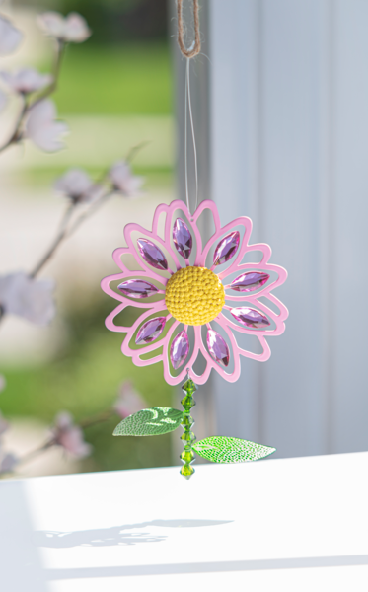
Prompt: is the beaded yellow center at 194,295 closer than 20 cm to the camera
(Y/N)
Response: N

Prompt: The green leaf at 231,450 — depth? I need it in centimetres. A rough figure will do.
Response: ~46 cm

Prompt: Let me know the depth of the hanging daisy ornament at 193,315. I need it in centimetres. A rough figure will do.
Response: ~44 cm

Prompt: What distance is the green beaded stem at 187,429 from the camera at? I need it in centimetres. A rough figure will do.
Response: ~46 cm

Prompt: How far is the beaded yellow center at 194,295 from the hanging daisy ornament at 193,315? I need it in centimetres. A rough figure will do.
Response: ~1 cm

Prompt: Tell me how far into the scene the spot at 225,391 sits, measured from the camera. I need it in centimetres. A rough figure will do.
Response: ~67 cm

